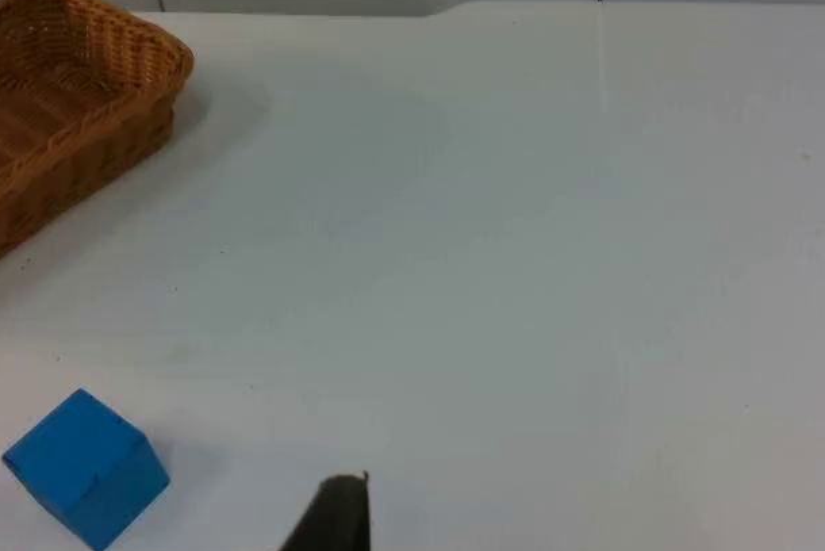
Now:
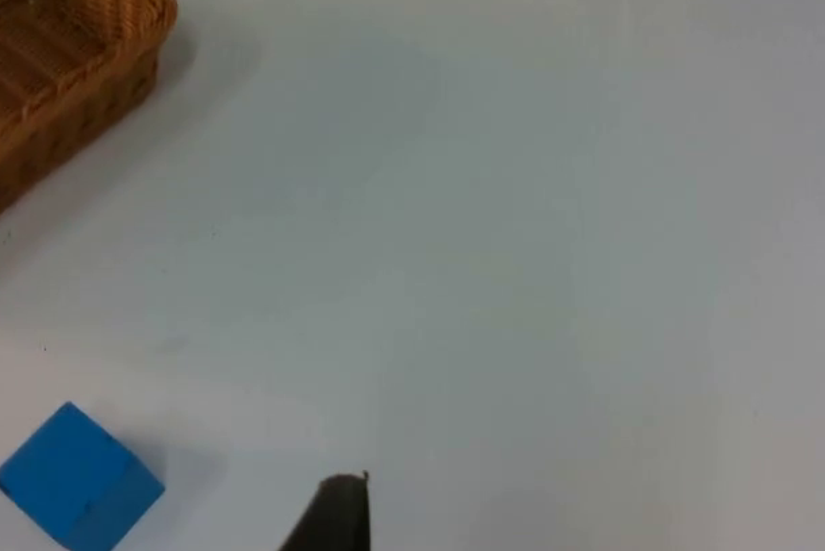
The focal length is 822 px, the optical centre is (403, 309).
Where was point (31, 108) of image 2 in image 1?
[56, 141]
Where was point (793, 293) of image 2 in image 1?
[773, 297]
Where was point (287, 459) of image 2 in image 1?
[290, 453]
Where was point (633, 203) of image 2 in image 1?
[618, 224]
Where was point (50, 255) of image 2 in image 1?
[67, 278]
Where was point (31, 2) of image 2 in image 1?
[58, 67]
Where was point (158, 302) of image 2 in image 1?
[168, 316]
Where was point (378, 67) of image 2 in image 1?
[376, 117]
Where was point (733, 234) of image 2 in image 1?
[713, 249]
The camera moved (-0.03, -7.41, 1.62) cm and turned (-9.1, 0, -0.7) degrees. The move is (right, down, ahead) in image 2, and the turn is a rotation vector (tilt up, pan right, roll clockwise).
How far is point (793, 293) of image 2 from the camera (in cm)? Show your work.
Match in image 1: (773, 297)
Lens distortion: small
With the camera's turn undone = (773, 297) rotated by (9.1, 0, 0.7) degrees = (779, 170)
Parallax in y = 170 - 293 = -123 px
Pixels from centre = 170 - 309 = -139 px
Depth = (focal length · move down - pixels from centre · move ahead) / parallax = (822 · (-7.41) - (-139) · 1.62) / (-123) = (-6091.02 - (-225.18)) / (-123) = -5865.84 / (-123) = 47.7 cm
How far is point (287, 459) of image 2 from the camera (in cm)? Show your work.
Match in image 1: (290, 453)
Lens distortion: small
With the camera's turn undone = (290, 453) rotated by (9.1, 0, 0.7) degrees = (291, 320)
Parallax in y = 320 - 459 = -139 px
Pixels from centre = 320 - 309 = 11 px
Depth = (focal length · move down - pixels from centre · move ahead) / parallax = (822 · (-7.41) - 11 · 1.62) / (-139) = (-6091.02 - 17.82) / (-139) = -6108.84 / (-139) = 43.9 cm
